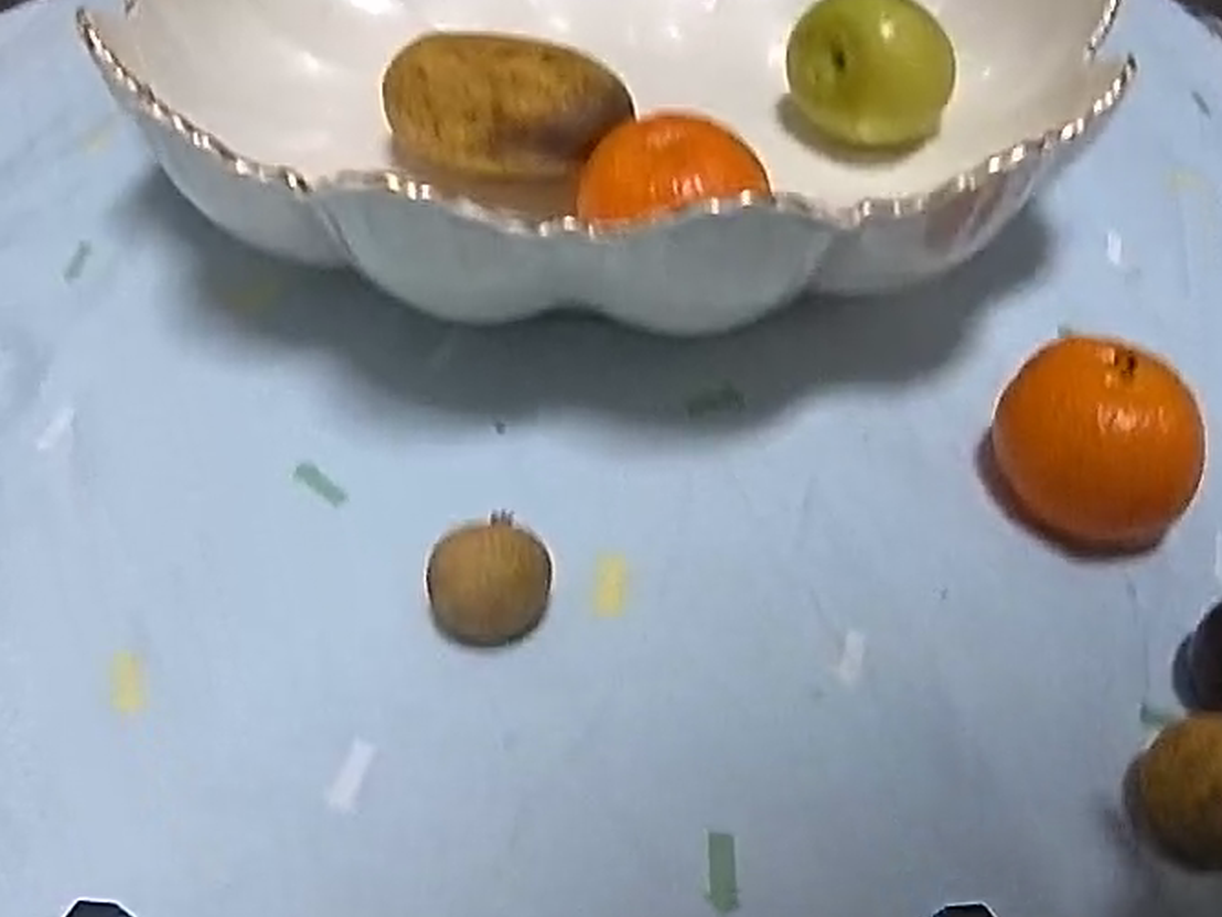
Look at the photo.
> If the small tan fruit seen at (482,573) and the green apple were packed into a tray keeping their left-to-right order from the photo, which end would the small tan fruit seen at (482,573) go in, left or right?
left
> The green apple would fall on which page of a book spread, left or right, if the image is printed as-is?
right
